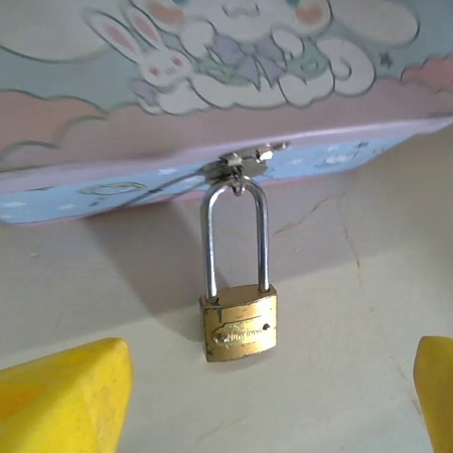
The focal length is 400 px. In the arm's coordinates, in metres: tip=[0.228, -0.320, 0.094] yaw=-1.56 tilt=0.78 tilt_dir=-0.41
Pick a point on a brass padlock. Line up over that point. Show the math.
Brass padlock: pixel (240, 314)
Spot straight below the gripper: (210, 340)
Error right in the image ~ 0.009 m
Error up in the image ~ 0.010 m
Image right, in the arm's axes = (cos(yaw), sin(yaw)) = (cos(-1.56), sin(-1.56)) = (0.011, -1.000)
Image up, in the arm's axes = (-sin(yaw), cos(yaw)) = (1.000, 0.011)
Move = error right * image right + error up * image up = 0.009 * (0.011, -1.000) + 0.010 * (1.000, 0.011) = (0.010, -0.009) m
Goal = tip + move = (0.228, -0.320) + (0.010, -0.009) = (0.238, -0.329) m
Length of the move = sqrt(0.010**2 + (-0.009)**2) = 0.013 m
Lined up before the move (within 0.02 m)? 0.013 < 0.02, so yes
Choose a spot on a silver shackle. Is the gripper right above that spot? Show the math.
Silver shackle: pixel (238, 183)
Spot straight below the gripper: (210, 340)
Error right in the image ~ 0.001 m
Error up in the image ~ 0.053 m
Image right, in the arm's axes = (cos(yaw), sin(yaw)) = (cos(-1.56), sin(-1.56)) = (0.011, -1.000)
Image up, in the arm's axes = (-sin(yaw), cos(yaw)) = (1.000, 0.011)
Move = error right * image right + error up * image up = 0.001 * (0.011, -1.000) + 0.053 * (1.000, 0.011) = (0.053, 0.000) m
Goal = tip + move = (0.228, -0.320) + (0.053, 0.000) = (0.281, -0.320) m
Length of the move = sqrt(0.053**2 + 0.000**2) = 0.053 m
Lined up (within 0.02 m)? 0.053 >= 0.02, so no
